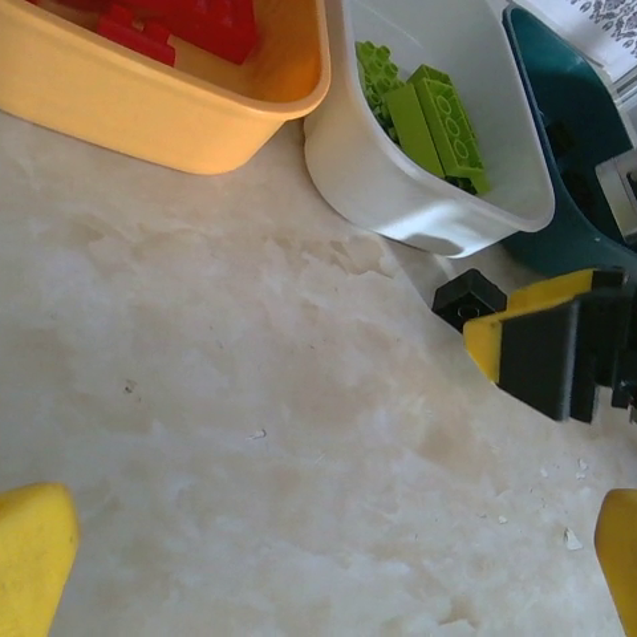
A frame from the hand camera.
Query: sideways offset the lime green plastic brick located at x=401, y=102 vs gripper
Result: Roughly 41 mm right.
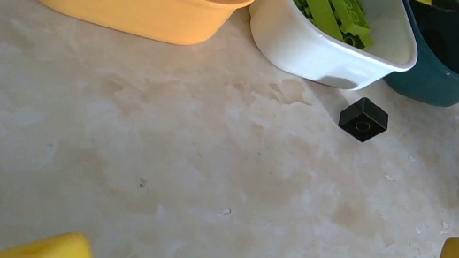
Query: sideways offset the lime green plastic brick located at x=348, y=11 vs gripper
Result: Roughly 80 mm right.
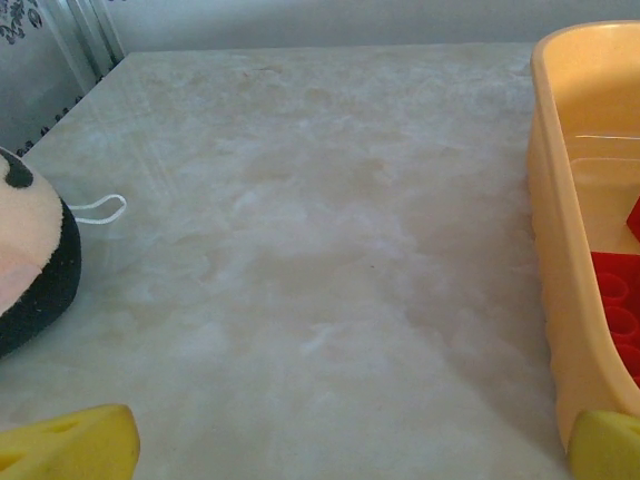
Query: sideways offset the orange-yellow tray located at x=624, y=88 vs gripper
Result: Roughly 138 mm right.
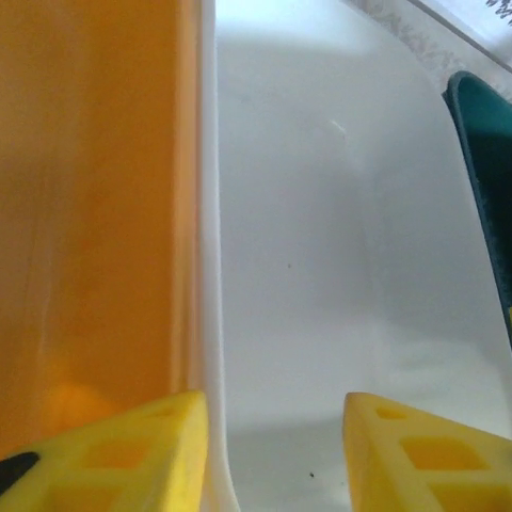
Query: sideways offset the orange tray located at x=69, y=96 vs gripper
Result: Roughly 83 mm left.
